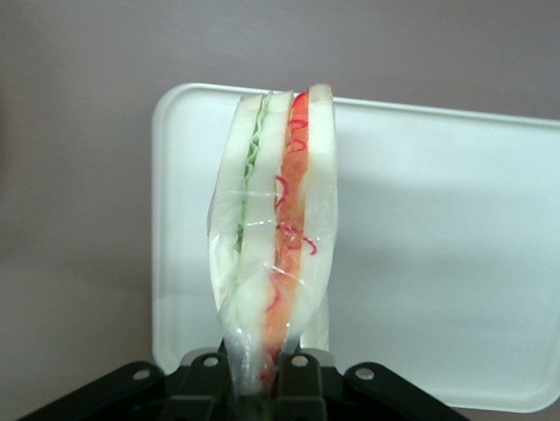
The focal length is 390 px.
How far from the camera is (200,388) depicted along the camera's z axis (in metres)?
0.11

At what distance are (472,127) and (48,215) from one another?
35.7 cm

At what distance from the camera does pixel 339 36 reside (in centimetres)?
28.9

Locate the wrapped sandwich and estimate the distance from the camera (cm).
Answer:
(273, 232), 14.7 cm

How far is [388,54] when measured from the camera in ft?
0.95

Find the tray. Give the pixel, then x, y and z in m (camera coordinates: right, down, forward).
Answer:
(454, 260), at (0.151, 0.043, 0.329)

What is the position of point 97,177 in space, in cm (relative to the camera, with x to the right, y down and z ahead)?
(-15.1, -2.7, 32.8)

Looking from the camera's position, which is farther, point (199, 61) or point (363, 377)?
point (199, 61)

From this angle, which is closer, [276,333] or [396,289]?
[276,333]

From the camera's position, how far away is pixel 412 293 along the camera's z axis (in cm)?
33.9

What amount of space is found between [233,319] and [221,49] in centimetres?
22.9

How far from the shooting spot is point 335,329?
1.153 ft

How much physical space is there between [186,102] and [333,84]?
0.12 meters

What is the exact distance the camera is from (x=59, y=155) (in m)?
0.32

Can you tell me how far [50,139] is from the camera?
0.32 m

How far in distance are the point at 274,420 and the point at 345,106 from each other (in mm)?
255

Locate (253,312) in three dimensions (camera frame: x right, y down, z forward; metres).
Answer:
(-0.009, 0.035, 0.133)

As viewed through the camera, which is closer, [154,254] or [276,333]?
[276,333]

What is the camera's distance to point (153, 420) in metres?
0.11
